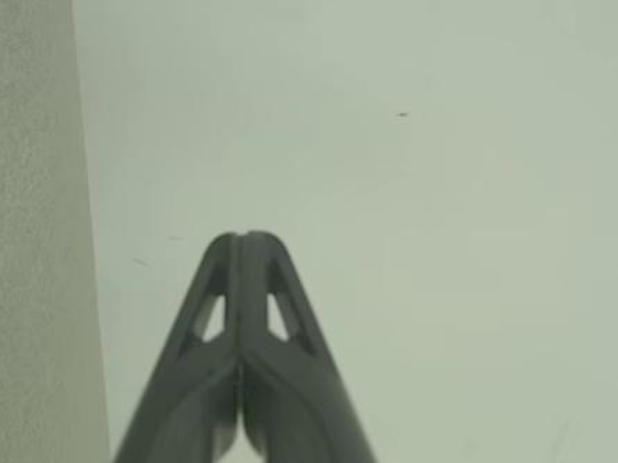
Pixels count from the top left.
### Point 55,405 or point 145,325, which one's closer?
Point 55,405.

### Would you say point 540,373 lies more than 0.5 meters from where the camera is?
Yes.

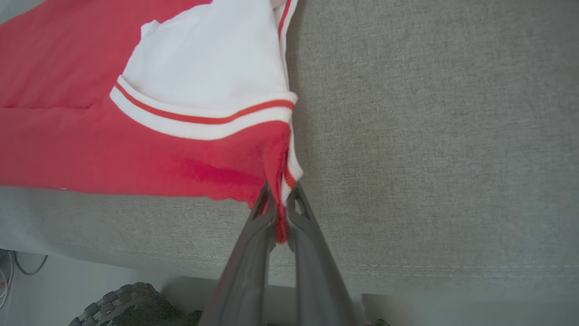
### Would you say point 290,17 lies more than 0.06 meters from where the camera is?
Yes.

